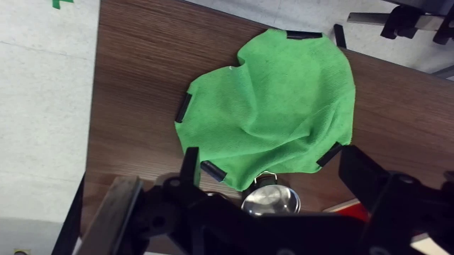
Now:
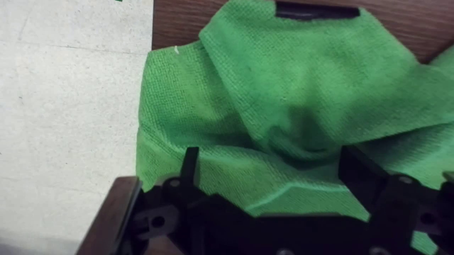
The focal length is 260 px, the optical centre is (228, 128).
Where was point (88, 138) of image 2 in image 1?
[22, 126]
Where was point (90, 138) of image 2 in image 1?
[24, 126]
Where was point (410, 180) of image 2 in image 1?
on the gripper
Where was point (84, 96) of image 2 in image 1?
[18, 88]
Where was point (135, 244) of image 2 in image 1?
on the gripper
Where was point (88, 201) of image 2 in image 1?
[21, 182]
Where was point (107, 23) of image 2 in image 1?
[44, 26]
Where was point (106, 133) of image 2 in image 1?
[41, 123]
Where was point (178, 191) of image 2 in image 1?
on the gripper
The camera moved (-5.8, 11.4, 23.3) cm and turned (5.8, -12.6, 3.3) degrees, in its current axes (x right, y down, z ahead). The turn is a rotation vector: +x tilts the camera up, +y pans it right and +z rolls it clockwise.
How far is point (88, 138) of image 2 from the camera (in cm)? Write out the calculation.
Same point in image 1: (22, 126)
Lens distortion: small
Without the rotation = (22, 126) rotated by (-5.8, 12.6, -3.3) degrees = (102, 160)
Disparity in y = 160 - 138 = 22 px
Pixels from centre = 160 - 128 = 32 px
Depth = (focal length × move down - pixels from centre × move ahead) / disparity = (260 × 11.4 - 32 × 23.3) / 22 = (2964 - 745.6) / 22 = 2218.4 / 22 = 100.8 cm
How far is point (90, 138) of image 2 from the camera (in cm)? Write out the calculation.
Same point in image 1: (24, 126)
Lens distortion: small
Without the rotation = (24, 126) rotated by (-5.8, 12.6, -3.3) degrees = (104, 160)
Disparity in y = 160 - 138 = 22 px
Pixels from centre = 160 - 128 = 32 px
Depth = (focal length × move down - pixels from centre × move ahead) / disparity = (260 × 11.4 - 32 × 23.3) / 22 = (2964 - 745.6) / 22 = 2218.4 / 22 = 100.8 cm
